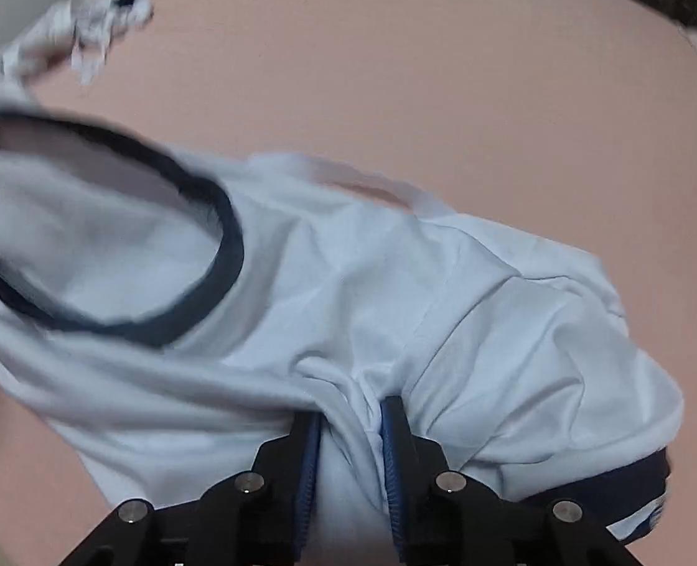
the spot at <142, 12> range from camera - 36.1 cm
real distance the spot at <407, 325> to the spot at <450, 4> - 40.8 cm
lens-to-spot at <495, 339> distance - 13.1 cm
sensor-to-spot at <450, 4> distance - 34.3 cm
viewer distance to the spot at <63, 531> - 9.4 cm
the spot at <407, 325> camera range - 13.5 cm
